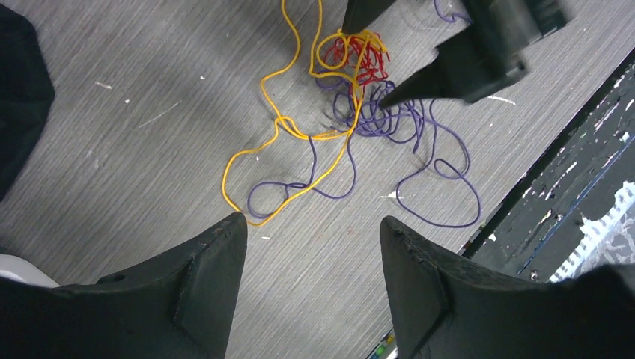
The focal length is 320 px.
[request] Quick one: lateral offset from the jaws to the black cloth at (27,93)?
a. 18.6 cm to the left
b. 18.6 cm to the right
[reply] a.
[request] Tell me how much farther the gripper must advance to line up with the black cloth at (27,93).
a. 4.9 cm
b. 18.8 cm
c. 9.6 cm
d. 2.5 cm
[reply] c.
